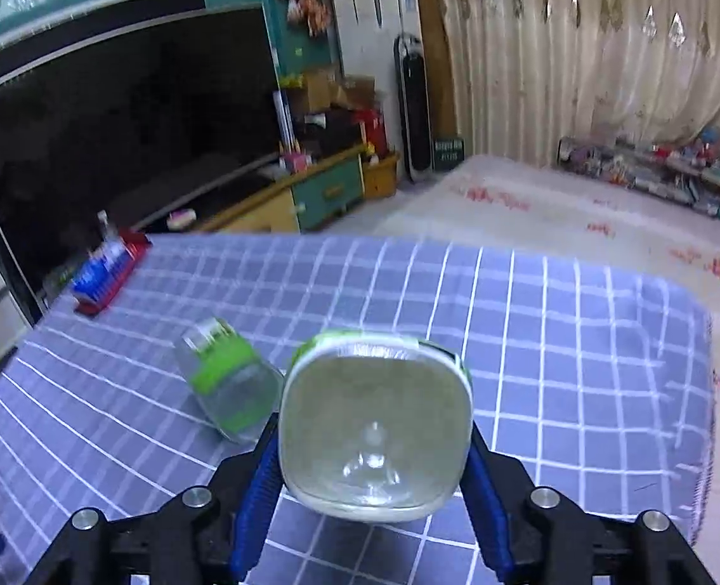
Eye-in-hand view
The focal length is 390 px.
What's the range from the camera to the white-and-green bottle @ (373, 426)?
Around 8.9 cm.
Point (373, 561) is how far from the camera?
Around 14.9 cm.
Is point (416, 179) less than 400 cm from the camera? Write 1 for yes and 0 for no.
1
